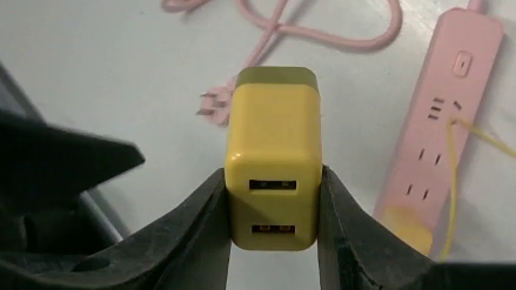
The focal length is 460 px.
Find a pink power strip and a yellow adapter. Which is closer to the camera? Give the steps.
Pink power strip: pixel (466, 41), depth: about 33.2 cm
Yellow adapter: pixel (273, 161), depth: about 12.3 cm
Depths: 12.3 < 33.2
Answer: yellow adapter
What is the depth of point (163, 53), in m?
0.481
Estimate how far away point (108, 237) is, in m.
0.503
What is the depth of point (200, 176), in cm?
46.2
